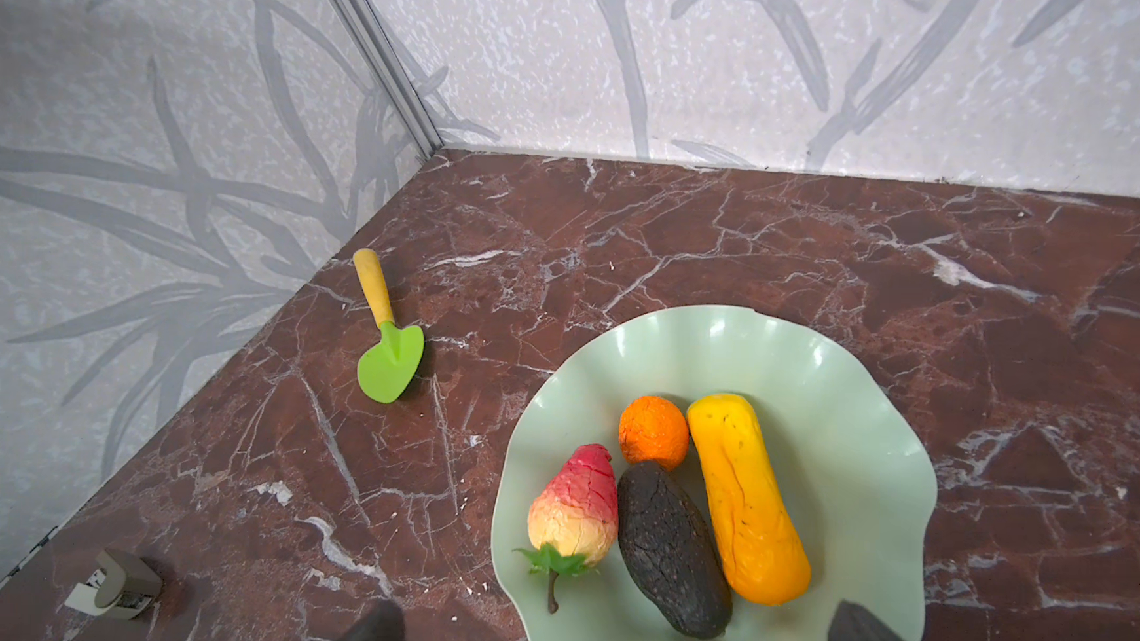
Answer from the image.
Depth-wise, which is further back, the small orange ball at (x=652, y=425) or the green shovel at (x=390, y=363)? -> green shovel
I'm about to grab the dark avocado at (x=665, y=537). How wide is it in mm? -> 48
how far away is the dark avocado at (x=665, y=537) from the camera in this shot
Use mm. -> 237
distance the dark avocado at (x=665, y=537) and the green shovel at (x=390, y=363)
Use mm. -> 334
